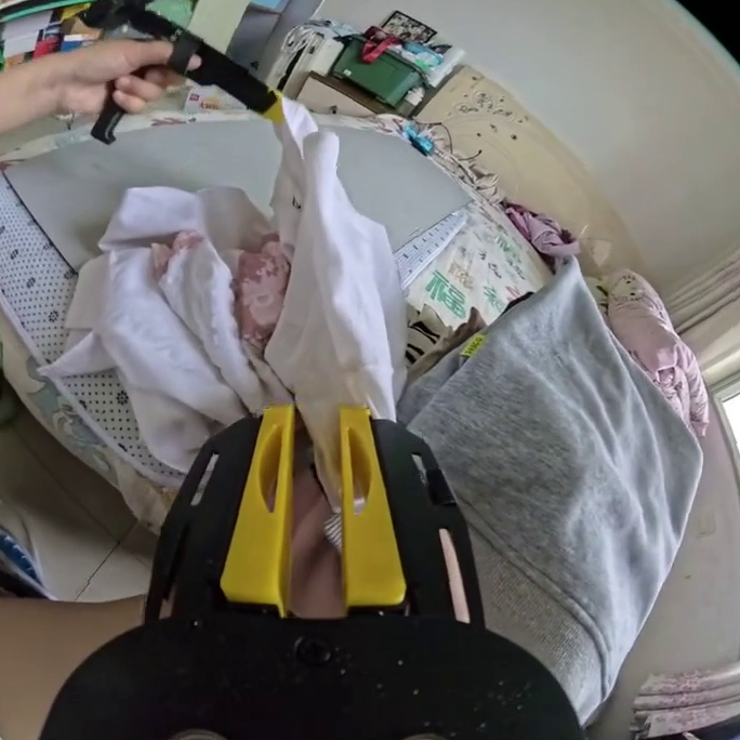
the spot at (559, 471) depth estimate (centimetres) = 22.5
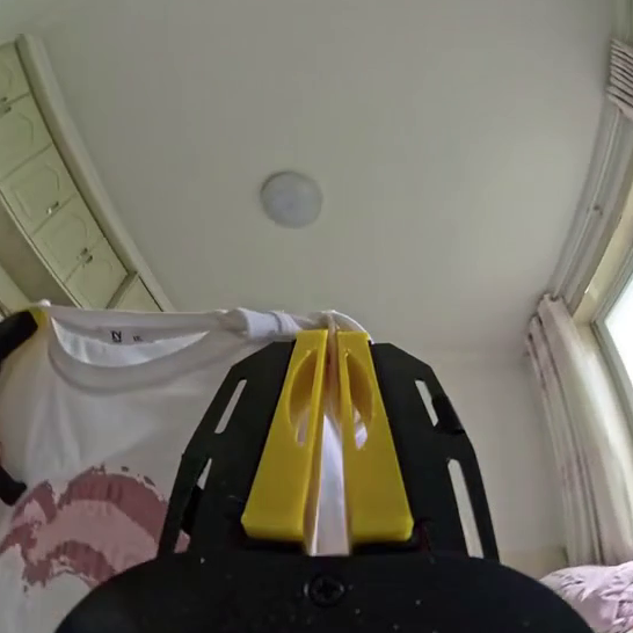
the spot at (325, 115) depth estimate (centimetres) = 230.0
